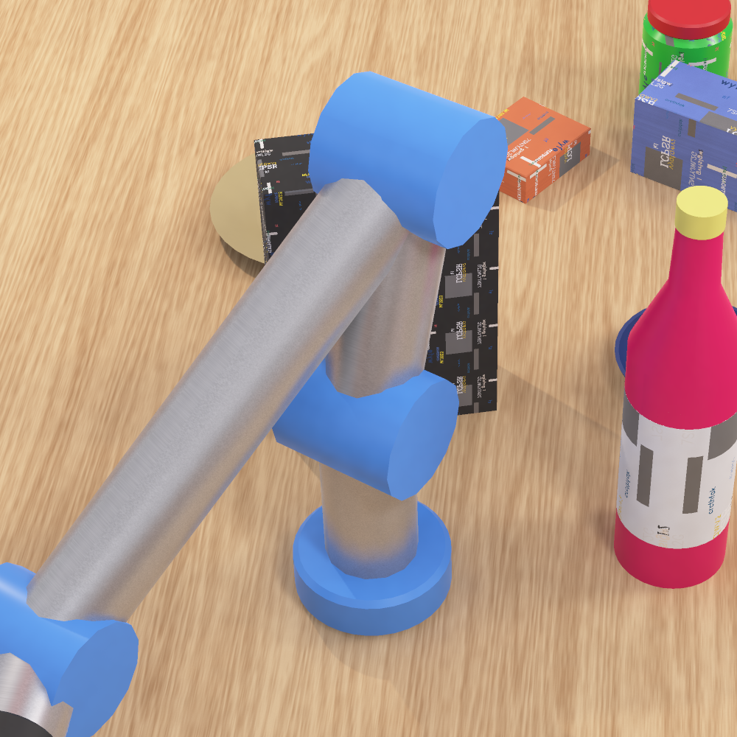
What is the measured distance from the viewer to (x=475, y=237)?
1.424m

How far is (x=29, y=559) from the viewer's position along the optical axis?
1.447m

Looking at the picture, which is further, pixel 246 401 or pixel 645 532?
pixel 645 532

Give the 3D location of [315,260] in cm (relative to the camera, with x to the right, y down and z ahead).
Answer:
(-3.1, -6.3, 121.5)

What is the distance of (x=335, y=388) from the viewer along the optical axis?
1284 mm

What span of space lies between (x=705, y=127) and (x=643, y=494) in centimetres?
42.1

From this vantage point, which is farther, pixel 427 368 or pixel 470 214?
pixel 427 368

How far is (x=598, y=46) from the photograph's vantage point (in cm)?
187.9

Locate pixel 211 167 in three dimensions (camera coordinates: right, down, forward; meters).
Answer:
(-0.132, -0.170, 1.767)

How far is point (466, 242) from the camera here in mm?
1426

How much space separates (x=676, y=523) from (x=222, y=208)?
0.520 metres

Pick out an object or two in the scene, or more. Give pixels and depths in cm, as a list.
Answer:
- bottle (681,411): 129.6 cm

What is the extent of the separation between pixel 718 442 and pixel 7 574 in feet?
1.476

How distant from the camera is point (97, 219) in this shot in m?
1.720

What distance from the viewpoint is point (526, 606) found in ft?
4.596

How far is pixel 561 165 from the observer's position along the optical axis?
173.2 centimetres

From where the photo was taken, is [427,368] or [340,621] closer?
[340,621]

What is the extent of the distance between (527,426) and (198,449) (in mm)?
369
